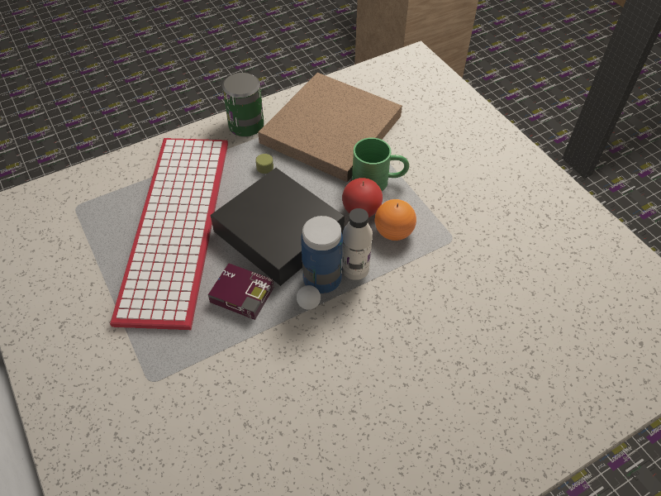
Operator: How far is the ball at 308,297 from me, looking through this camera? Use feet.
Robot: about 3.4 ft
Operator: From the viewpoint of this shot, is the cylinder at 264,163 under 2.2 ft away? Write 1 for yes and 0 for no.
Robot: 0
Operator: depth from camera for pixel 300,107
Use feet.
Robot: about 4.4 ft
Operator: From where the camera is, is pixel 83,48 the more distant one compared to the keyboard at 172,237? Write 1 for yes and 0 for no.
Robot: 1
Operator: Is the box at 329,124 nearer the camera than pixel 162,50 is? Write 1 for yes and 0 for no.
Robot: 1
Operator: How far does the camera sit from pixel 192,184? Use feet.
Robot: about 4.0 ft
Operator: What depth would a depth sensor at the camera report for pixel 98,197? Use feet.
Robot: about 4.0 ft
